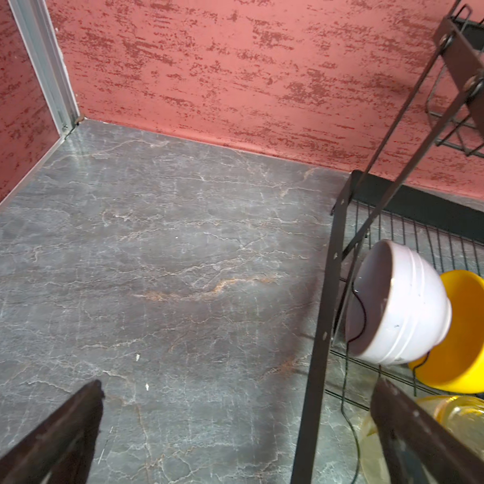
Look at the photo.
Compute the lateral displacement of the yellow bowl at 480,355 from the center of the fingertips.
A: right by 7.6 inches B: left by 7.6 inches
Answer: A: right by 7.6 inches
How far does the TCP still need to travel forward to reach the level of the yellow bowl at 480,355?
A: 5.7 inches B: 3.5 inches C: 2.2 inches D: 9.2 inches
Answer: B: 3.5 inches
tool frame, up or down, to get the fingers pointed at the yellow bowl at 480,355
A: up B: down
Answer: B: down
